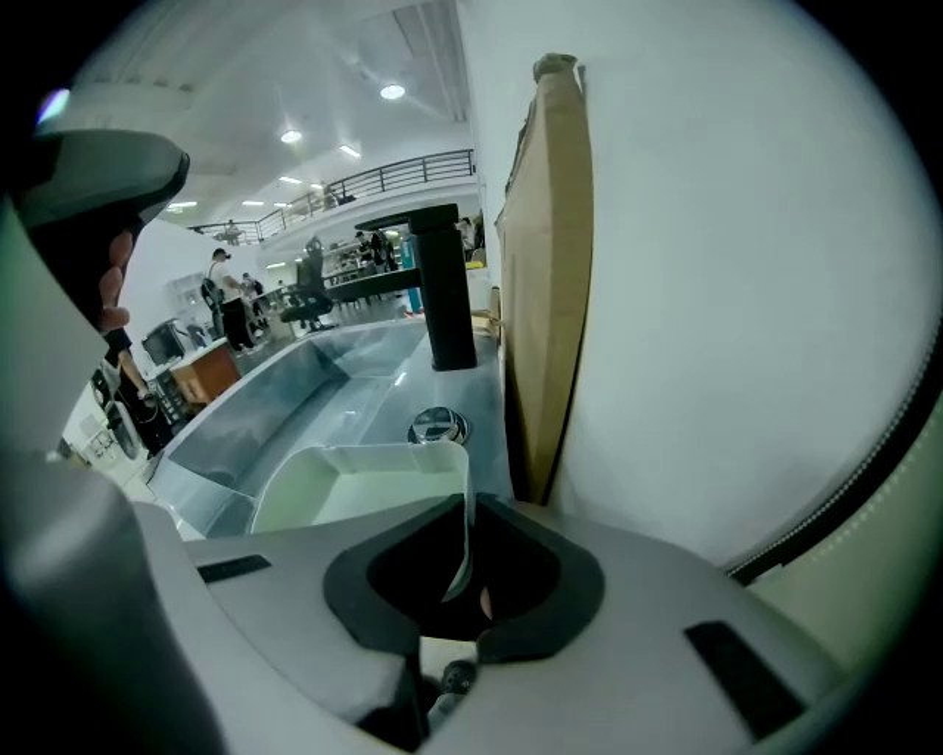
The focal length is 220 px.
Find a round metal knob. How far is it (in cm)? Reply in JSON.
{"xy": [438, 426], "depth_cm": 17.5}
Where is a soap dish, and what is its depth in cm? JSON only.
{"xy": [363, 485], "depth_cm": 14.4}
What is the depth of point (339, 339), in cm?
49.2
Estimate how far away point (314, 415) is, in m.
0.423
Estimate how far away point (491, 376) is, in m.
0.244
